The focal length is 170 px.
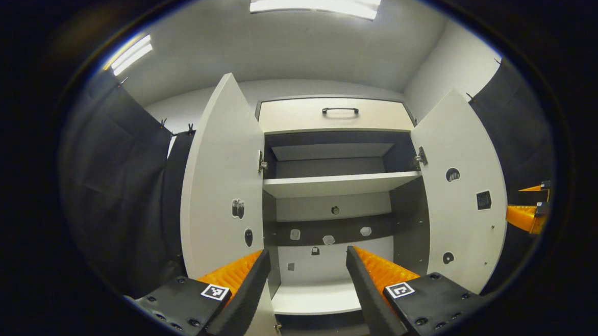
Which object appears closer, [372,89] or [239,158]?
[239,158]

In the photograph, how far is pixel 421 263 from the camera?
34.3cm

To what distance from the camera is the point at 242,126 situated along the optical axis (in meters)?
0.327

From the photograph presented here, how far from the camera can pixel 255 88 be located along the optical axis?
1597mm

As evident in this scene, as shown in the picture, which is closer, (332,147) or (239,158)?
(239,158)

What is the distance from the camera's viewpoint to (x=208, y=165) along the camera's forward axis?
19.7 cm

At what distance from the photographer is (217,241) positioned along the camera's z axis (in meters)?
0.187

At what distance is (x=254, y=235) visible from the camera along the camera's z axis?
343mm

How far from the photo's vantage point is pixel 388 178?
46.0 cm

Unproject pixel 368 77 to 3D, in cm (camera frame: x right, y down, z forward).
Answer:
(83.7, -128.6, 158.4)

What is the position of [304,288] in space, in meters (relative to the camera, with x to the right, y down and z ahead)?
(0.019, 0.594, 0.523)

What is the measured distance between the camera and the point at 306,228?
64.7 centimetres

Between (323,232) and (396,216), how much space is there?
13.21 inches

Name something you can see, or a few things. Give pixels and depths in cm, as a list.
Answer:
- black handle (340, 110): 51.5 cm
- bottom board (316, 298): 42.4 cm
- white shoe cabinet (337, 184): 48.5 cm

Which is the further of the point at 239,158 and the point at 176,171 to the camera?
the point at 176,171

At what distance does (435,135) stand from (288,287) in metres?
0.867

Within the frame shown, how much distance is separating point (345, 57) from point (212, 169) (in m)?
1.920

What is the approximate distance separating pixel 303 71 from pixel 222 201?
6.419 feet
